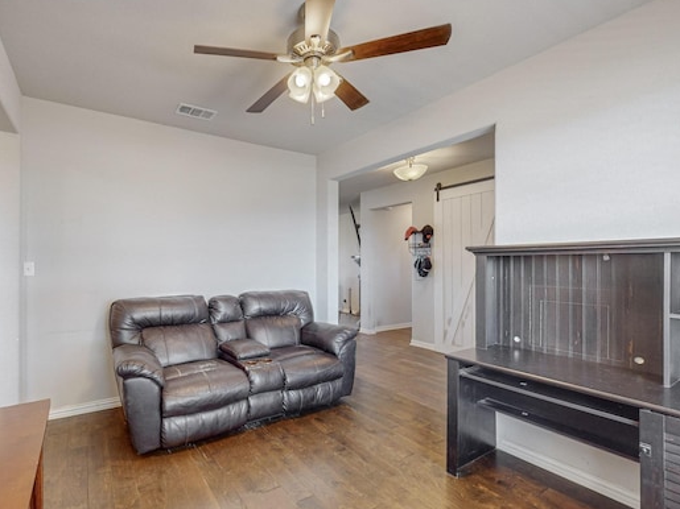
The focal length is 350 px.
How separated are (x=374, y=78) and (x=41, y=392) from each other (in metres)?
3.76

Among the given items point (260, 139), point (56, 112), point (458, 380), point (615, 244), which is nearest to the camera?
point (615, 244)

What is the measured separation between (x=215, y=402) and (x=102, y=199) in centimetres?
218

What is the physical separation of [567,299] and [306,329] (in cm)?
227

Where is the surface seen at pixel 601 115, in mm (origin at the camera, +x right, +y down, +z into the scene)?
(1521, -814, 2204)

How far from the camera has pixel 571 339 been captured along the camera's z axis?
2.30 meters

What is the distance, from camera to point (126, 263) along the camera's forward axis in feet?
10.6

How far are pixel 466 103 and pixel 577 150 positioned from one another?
93 centimetres

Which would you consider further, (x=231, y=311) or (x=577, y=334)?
(x=231, y=311)

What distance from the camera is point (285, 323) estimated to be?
363 centimetres

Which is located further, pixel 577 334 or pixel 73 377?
pixel 73 377

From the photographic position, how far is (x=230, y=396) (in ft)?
8.19

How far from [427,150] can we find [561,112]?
1.13 meters

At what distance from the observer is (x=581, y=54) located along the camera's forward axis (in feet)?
7.49

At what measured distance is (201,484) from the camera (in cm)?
200

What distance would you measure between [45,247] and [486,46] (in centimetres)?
374

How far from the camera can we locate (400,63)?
2512mm

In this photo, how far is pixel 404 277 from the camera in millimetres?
7190

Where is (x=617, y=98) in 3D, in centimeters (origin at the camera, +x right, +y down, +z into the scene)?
(157, -89, 215)

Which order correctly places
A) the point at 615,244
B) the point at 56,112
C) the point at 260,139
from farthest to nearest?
the point at 260,139 > the point at 56,112 > the point at 615,244

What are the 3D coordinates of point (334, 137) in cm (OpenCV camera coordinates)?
(-8, -131, 397)

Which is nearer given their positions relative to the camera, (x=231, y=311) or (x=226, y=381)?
(x=226, y=381)

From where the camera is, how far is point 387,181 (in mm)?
5820
